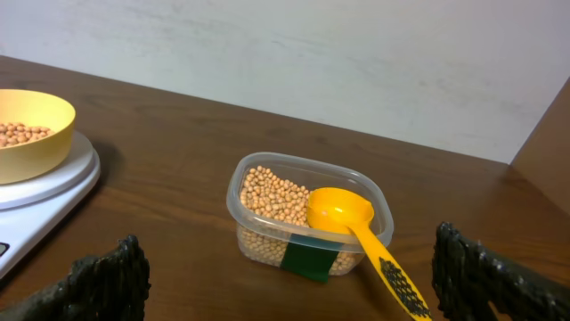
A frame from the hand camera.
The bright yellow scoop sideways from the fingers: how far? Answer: 5.8 cm right
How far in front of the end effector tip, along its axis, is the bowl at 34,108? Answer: roughly 22.7 cm
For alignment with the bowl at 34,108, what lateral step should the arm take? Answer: 26.7 cm left
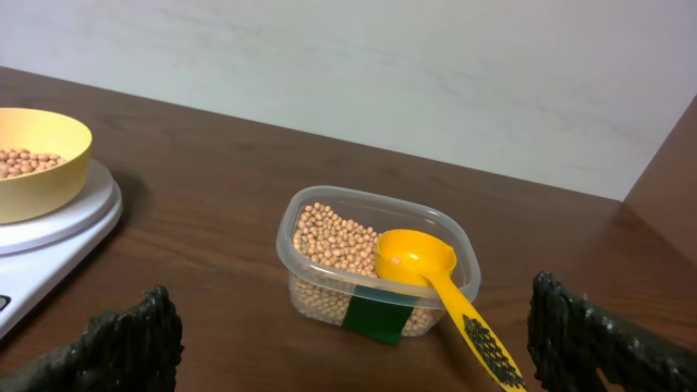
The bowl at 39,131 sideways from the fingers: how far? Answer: 26.9 cm left
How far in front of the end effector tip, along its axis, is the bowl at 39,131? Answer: roughly 22.7 cm
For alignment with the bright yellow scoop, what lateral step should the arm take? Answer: 5.7 cm right
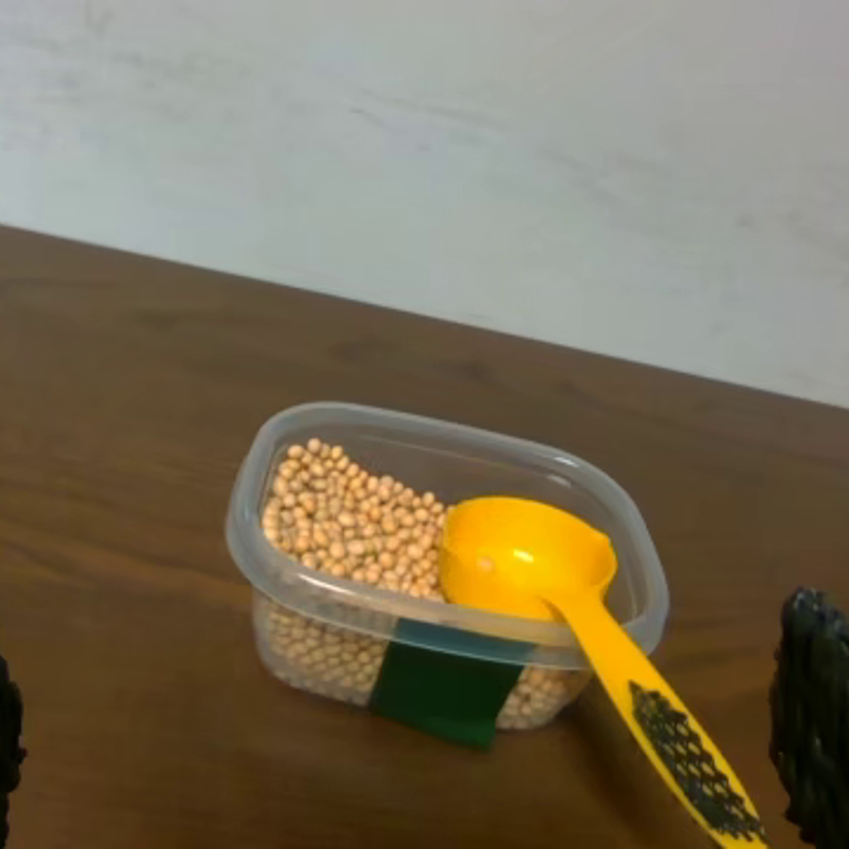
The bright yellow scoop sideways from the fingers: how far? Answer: 5.7 cm right
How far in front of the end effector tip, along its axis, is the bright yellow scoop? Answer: roughly 16.6 cm
